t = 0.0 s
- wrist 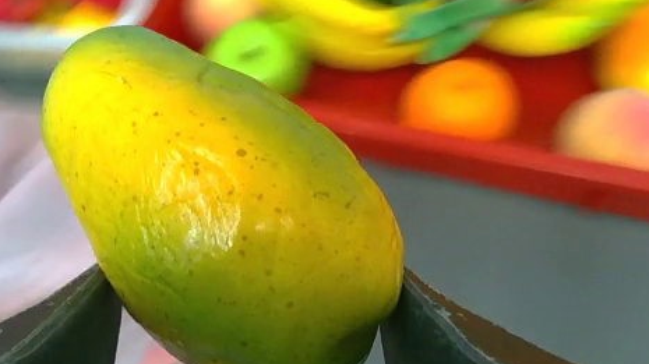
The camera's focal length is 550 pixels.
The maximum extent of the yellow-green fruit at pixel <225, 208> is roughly 8.8 cm.
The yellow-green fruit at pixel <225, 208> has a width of 5.8 cm.
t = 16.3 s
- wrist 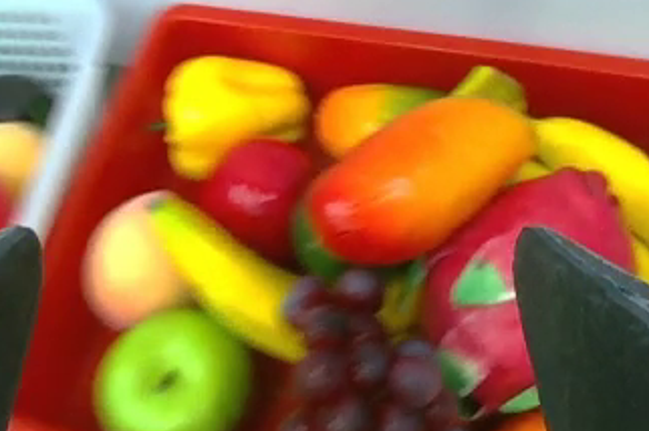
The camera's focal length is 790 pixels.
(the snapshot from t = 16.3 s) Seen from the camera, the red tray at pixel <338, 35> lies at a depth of 49.0 cm.
